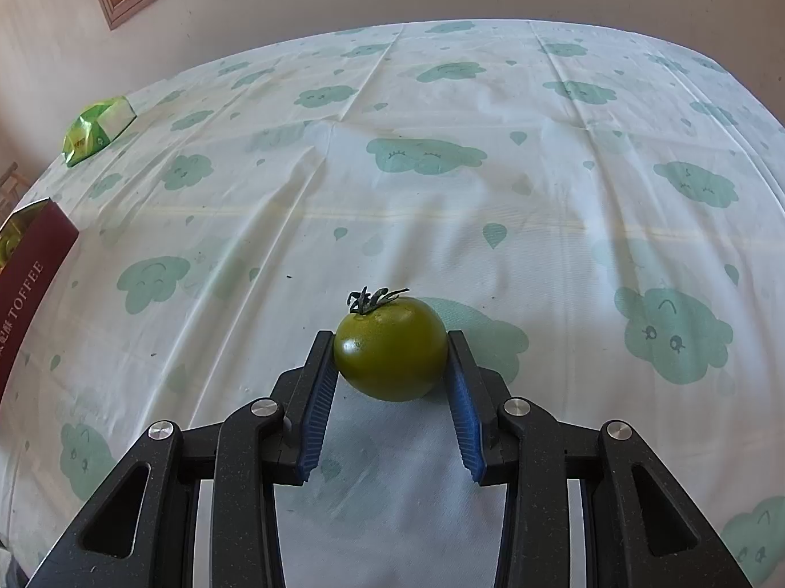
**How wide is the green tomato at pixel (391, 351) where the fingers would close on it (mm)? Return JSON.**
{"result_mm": 35}

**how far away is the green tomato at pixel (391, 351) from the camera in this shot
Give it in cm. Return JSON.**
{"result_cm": 9.9}

